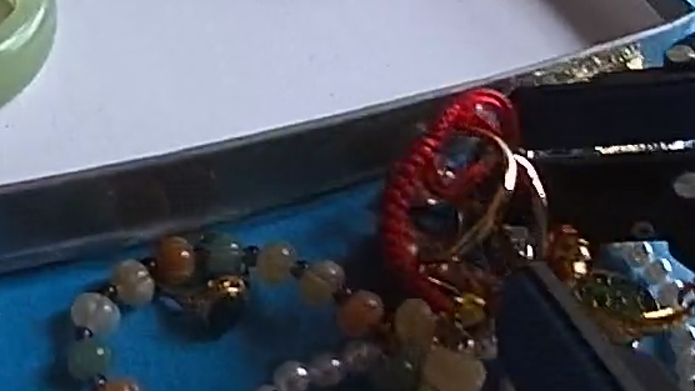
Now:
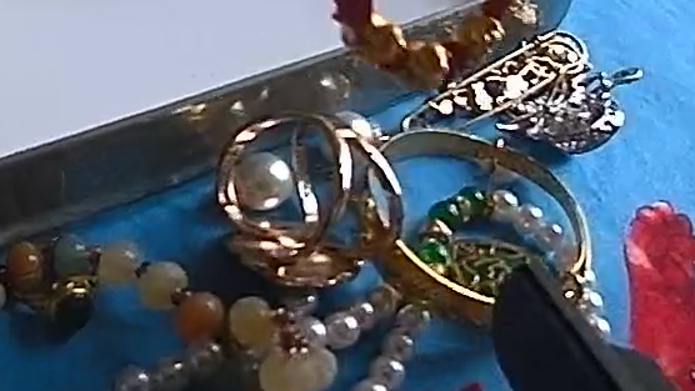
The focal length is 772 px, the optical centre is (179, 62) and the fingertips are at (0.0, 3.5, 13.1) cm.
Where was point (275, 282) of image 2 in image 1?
[429, 290]
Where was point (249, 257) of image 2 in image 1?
[404, 264]
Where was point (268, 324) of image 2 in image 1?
[429, 326]
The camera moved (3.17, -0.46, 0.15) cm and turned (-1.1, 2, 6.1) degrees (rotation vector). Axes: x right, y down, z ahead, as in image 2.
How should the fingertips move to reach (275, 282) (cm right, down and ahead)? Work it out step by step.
In image 1: (429, 290)
Lens distortion: too large to triangulate
Depth ≈ 15.7 cm
Right of the camera ≈ 2.0 cm
Down from the camera ≈ 4.7 cm
From the fingertips = (right, down, depth) - fingertips = (2.0, 4.7, 15.7) - (0.0, 3.5, 13.1) = (2.0, 1.2, 2.6) cm
Is that point where the fingertips would close? no
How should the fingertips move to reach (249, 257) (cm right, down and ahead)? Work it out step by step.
In image 1: (404, 264)
Lens distortion: too large to triangulate
Depth ≈ 15.9 cm
Right of the camera = (x - centre x) · depth / focal length = (249 - 179) · 15.9 / 772 = 1.4 cm
Down from the camera = (y - centre y) · depth / focal length = (257 - 62) · 15.9 / 772 = 4.0 cm
From the fingertips = (right, down, depth) - fingertips = (1.4, 4.0, 15.9) - (0.0, 3.5, 13.1) = (1.4, 0.5, 2.8) cm
Is that point where the fingertips would close? no
